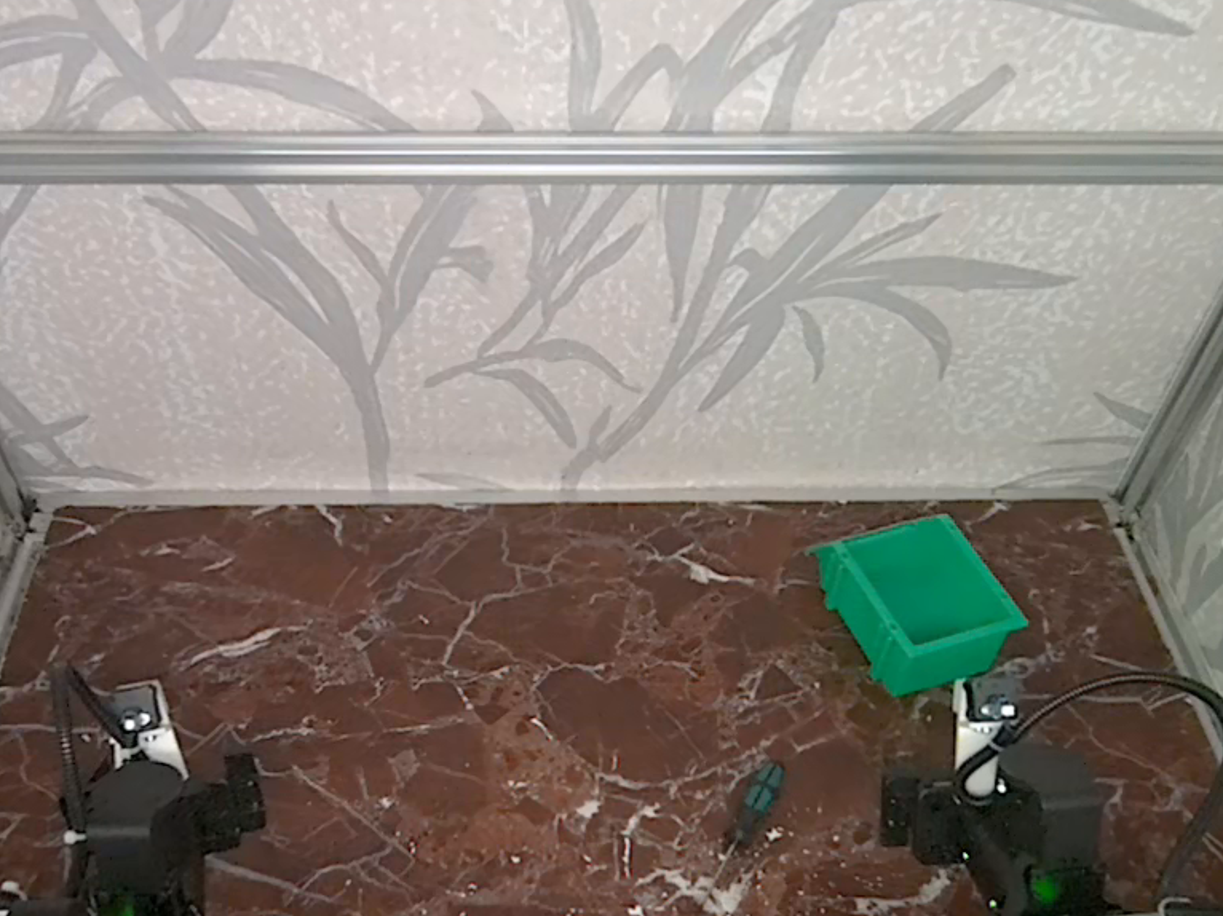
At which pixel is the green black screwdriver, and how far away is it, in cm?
(768, 789), 99.7 cm
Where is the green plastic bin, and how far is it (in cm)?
(917, 602), 105.2 cm
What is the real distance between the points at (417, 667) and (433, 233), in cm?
39.4
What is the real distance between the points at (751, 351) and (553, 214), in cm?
24.8
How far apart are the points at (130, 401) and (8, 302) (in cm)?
14.3
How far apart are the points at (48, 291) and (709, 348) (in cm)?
62.2
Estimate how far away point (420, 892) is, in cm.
95.5
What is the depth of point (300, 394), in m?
1.179
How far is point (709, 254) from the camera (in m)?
1.063
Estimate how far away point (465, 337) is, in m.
1.133
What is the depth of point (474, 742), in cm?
105.1
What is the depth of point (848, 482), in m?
1.279
